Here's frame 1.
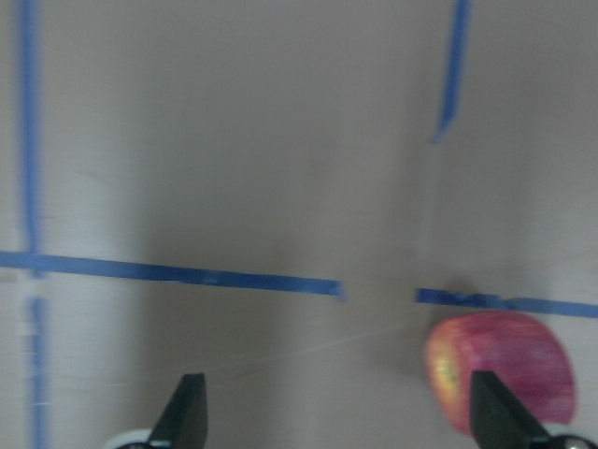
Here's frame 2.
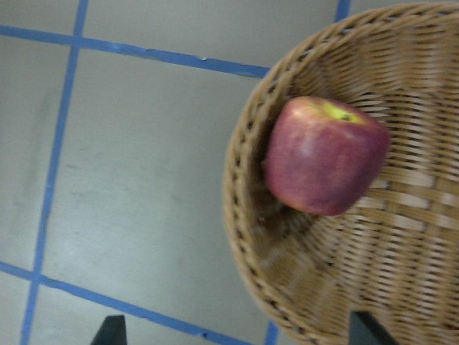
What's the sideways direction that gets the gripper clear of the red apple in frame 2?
left
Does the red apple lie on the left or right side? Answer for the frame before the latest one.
right
